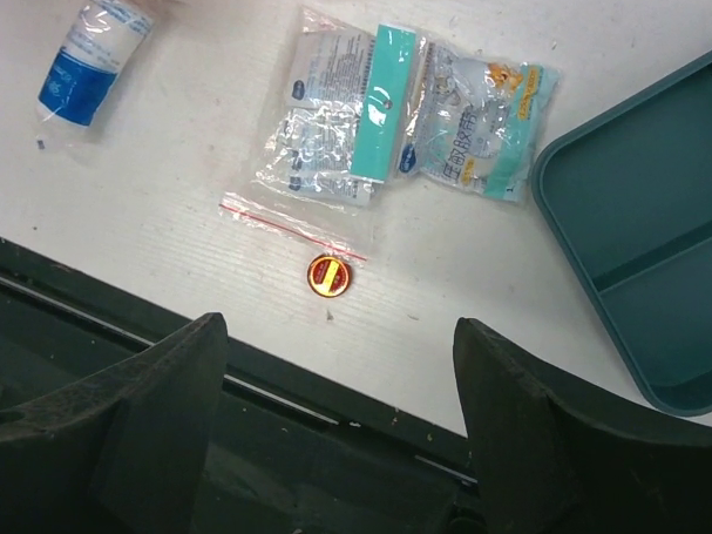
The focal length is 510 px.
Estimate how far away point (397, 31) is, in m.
0.256
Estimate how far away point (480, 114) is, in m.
0.257
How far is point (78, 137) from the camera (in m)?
0.321
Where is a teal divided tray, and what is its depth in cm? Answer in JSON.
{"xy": [692, 190], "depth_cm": 26.3}
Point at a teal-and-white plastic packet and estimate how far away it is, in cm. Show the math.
Pixel: (485, 97)
Edges: (458, 187), (494, 61)
Size in the image = √((494 - 458)² + (187 - 61)²) = 131 px
Real size ≈ 6.5 cm
Depth = focal length · real size / size in the image = 510 · 6.5 / 131 = 25.3 cm
